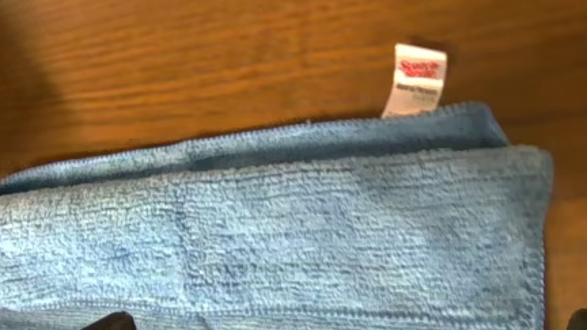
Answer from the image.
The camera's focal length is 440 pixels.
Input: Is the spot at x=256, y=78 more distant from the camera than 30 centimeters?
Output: no
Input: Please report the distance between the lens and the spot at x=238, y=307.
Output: 18.8 centimeters
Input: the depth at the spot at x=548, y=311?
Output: 14.7 centimeters
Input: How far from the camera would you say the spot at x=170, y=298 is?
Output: 20.3 centimeters
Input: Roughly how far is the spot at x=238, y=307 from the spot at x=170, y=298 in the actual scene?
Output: 3.6 centimeters
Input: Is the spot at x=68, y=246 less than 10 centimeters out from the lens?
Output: no
